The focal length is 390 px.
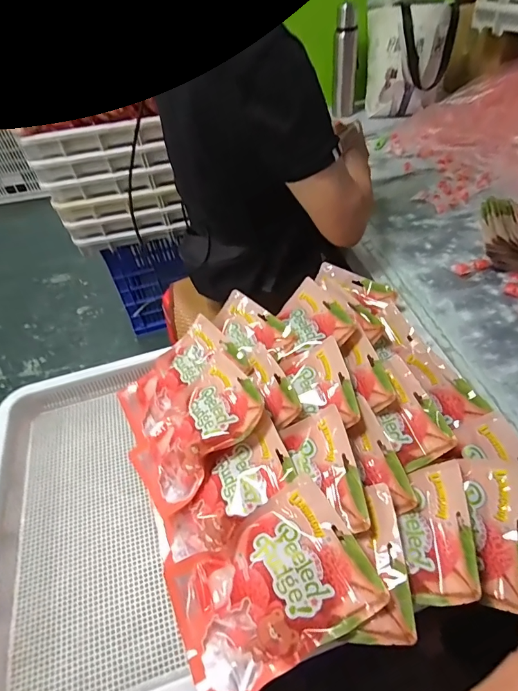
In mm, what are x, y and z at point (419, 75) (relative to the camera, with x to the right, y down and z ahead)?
(477, -792, 1197)

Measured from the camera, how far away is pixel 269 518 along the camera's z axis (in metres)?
0.44

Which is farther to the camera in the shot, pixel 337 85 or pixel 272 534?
pixel 337 85

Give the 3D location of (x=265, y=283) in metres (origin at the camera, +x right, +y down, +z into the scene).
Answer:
(0.016, -0.133, 0.869)

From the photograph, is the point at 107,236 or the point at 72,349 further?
the point at 72,349

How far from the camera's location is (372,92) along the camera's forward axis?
1323mm

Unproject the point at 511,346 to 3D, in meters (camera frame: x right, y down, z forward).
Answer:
(0.405, 0.002, 0.609)

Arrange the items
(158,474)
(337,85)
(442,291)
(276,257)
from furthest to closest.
(337,85)
(276,257)
(442,291)
(158,474)

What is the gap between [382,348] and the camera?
0.63 meters

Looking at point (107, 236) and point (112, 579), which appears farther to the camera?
point (107, 236)

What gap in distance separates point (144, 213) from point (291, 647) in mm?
1241

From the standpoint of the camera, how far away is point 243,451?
52.3 centimetres

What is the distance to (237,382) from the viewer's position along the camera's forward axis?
0.57 metres

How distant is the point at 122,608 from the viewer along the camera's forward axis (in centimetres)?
53.6

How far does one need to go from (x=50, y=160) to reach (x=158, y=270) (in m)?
0.46

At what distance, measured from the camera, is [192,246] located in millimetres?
848

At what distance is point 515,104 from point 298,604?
4.786ft

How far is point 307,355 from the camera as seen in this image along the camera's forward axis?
0.61 metres

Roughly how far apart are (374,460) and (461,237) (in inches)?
22.75

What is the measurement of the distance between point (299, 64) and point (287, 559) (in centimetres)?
63.2

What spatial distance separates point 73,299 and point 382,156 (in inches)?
57.01

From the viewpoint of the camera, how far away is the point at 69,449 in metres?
0.64

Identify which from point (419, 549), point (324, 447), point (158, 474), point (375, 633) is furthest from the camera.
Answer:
point (158, 474)
